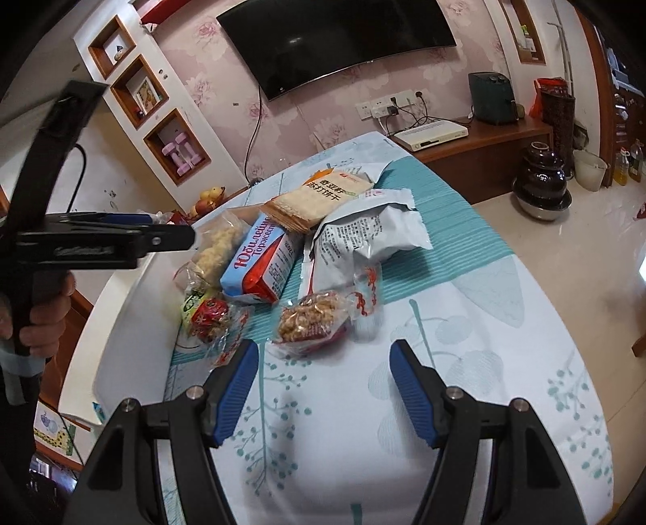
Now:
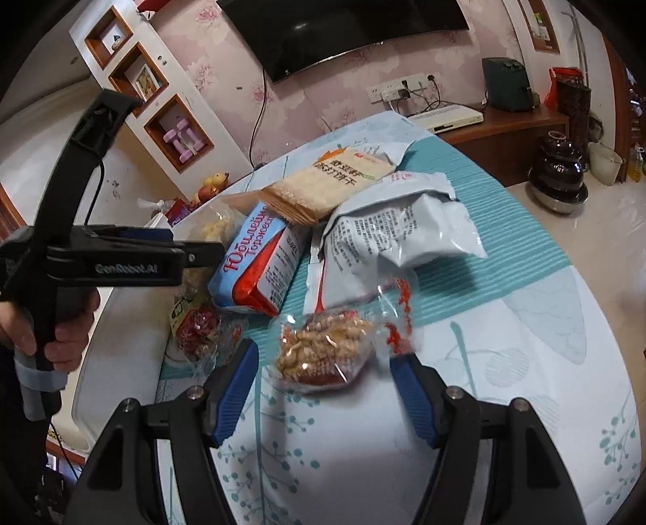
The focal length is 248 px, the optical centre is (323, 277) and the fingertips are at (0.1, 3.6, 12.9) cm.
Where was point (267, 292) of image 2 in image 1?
[270, 283]
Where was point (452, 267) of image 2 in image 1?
[412, 260]
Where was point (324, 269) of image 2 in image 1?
[314, 265]
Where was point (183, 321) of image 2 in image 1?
[197, 311]
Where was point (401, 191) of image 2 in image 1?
[372, 204]
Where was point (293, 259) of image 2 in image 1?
[290, 259]
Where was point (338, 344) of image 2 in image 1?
[324, 312]
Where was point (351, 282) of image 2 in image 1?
[334, 272]
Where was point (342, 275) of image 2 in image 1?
[327, 268]
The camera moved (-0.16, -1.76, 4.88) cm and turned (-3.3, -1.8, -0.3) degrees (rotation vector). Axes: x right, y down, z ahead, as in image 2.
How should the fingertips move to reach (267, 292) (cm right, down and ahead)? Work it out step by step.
Match in image 1: (270, 283)
Lens distortion: small
Without the rotation = (270, 283) rotated by (3.3, 1.8, 0.3) degrees = (278, 268)
Parallax in y = 268 - 292 = -24 px
Pixels from centre = 268 - 277 = -9 px
Depth = (focal length × move down - pixels from centre × move ahead) / parallax = (248 × (-1.76) - (-9) × 4.88) / (-24) = (-436.48 - (-43.92)) / (-24) = -392.56 / (-24) = 16.4 cm
Right of the camera = (x - centre x) × depth / focal length = (267 - 323) × 16.4 / 248 = -3.7 cm
Down from the camera = (y - centre y) × depth / focal length = (292 - 277) × 16.4 / 248 = 1.0 cm
Offset = (right, down, depth) - fingertips = (-3.7, 1.0, 16.4) - (0.1, 3.6, 12.9) = (-3.8, -2.6, 3.5) cm
Is that point where the fingertips would close? no
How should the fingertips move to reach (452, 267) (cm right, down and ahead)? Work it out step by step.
Match in image 1: (412, 260)
Lens distortion: too large to triangulate
Depth by eye ≈ 13.8 cm
Right of the camera ≈ 7.9 cm
Down from the camera ≈ -0.6 cm
Offset = (right, down, depth) - fingertips = (7.9, -0.6, 13.8) - (0.1, 3.6, 12.9) = (7.8, -4.2, 0.9) cm
Is that point where the fingertips would close? no
